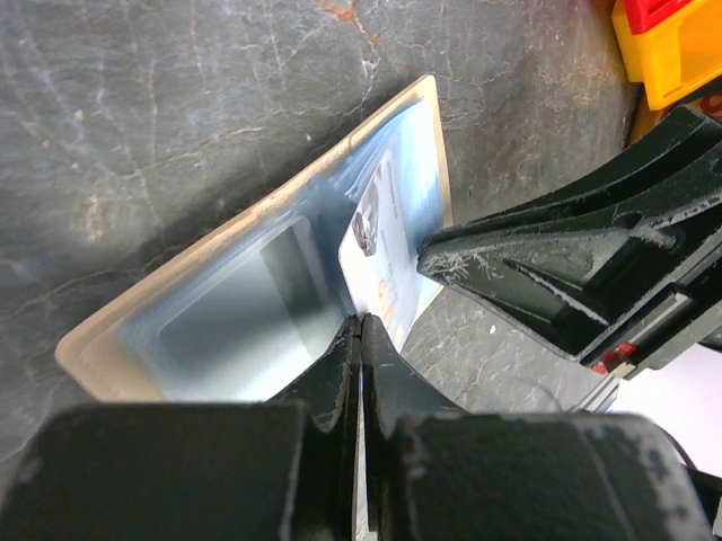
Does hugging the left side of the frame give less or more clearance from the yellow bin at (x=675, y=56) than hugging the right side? more
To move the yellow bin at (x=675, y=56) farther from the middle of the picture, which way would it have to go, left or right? right
